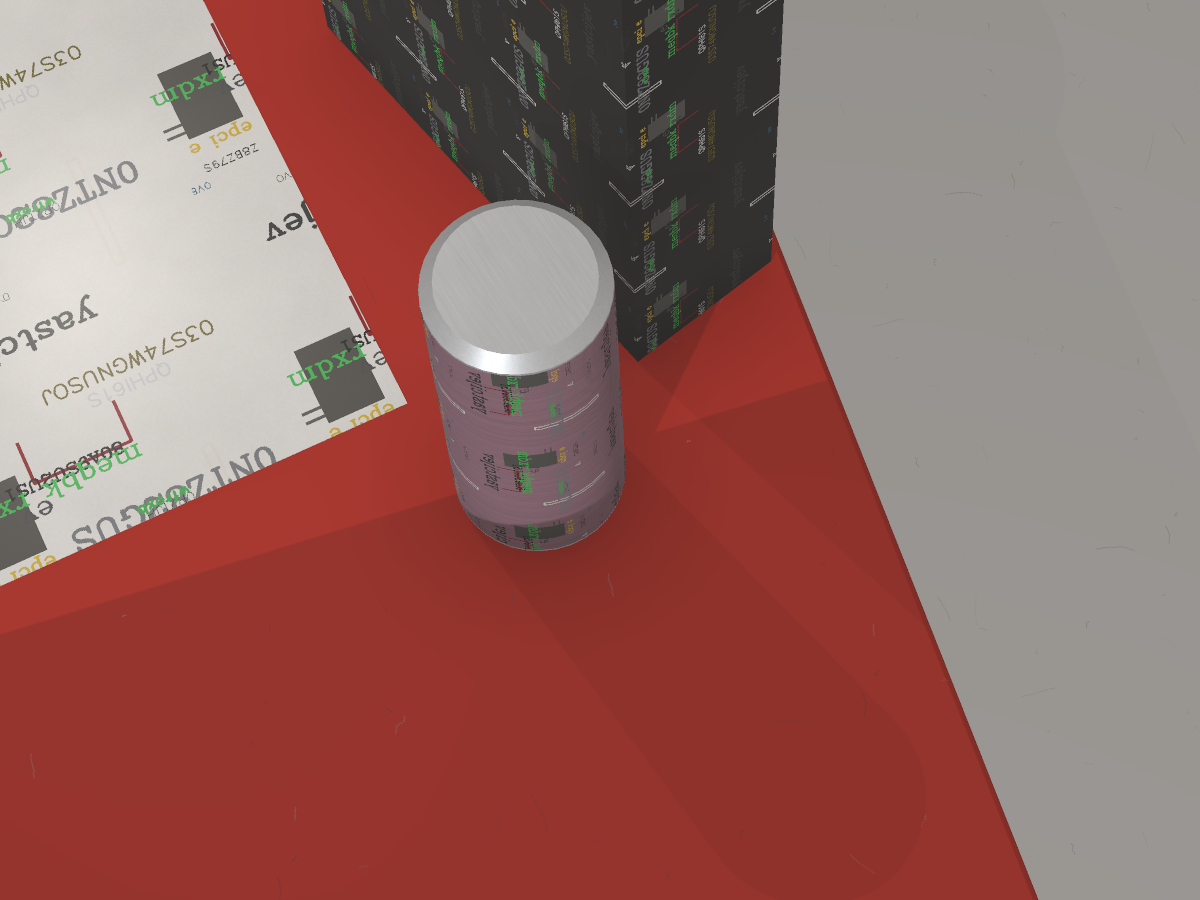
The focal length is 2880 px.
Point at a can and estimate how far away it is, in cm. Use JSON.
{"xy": [526, 371], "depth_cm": 76.8}
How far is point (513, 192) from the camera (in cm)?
90.7
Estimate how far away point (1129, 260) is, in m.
1.887
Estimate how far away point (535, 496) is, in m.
0.844
